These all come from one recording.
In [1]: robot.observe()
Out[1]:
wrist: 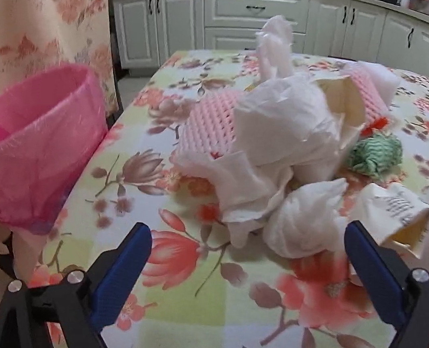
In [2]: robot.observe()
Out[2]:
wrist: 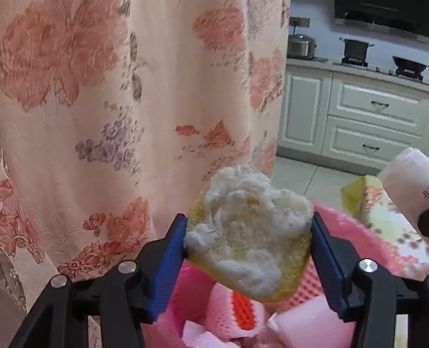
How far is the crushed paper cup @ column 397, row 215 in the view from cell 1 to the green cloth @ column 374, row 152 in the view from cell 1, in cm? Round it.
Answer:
approx. 9 cm
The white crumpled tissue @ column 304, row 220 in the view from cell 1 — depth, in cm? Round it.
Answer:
approx. 15 cm
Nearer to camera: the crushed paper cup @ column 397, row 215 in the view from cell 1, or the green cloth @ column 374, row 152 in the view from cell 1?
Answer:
the crushed paper cup
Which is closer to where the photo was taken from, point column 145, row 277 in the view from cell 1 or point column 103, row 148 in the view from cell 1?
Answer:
point column 145, row 277 in the view from cell 1
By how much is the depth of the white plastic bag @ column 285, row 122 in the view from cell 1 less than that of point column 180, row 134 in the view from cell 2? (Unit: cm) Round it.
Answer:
18 cm
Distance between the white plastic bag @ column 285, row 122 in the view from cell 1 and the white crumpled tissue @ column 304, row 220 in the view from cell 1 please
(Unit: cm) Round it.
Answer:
approx. 7 cm
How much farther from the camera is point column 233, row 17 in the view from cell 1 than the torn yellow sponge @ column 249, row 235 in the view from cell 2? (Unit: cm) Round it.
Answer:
138 cm
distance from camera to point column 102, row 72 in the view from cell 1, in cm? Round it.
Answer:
approx. 64 cm
